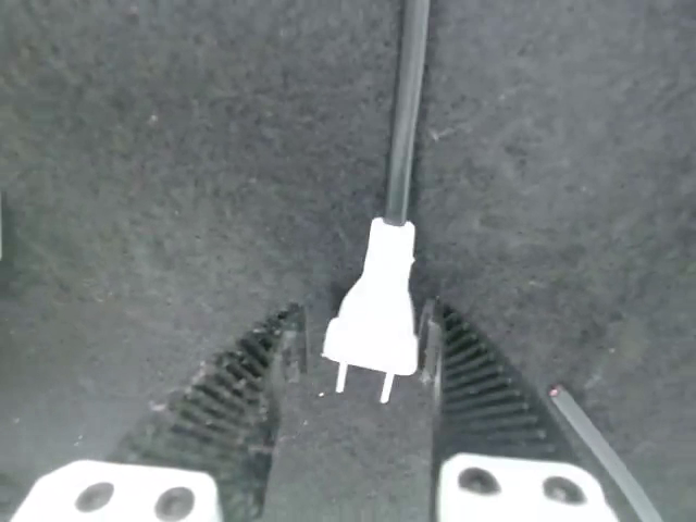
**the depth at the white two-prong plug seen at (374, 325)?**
11.6 cm

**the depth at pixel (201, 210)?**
11.5 cm

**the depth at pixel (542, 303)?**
12.2 cm

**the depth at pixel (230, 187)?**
11.1 cm

